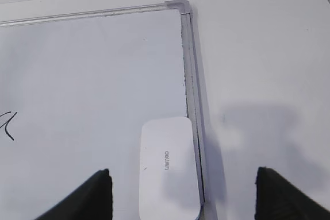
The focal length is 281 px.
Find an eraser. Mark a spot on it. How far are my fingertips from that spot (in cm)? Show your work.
Where the fingertips would meet: pixel (182, 186), depth ≈ 12.1 cm
Eraser: pixel (171, 173), depth ≈ 29.6 cm
Forward = object depth - fingertip depth = 29.6 - 12.1 = 17.5 cm
Right of the fingertips ≈ -1.4 cm
Down from the fingertips ≈ 2.3 cm
Distance = √(forward² + right² + down²) = √(17.5² + (-1.4)² + 2.3²) = 17.7 cm
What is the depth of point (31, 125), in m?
0.392
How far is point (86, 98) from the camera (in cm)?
41.5
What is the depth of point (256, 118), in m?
0.378
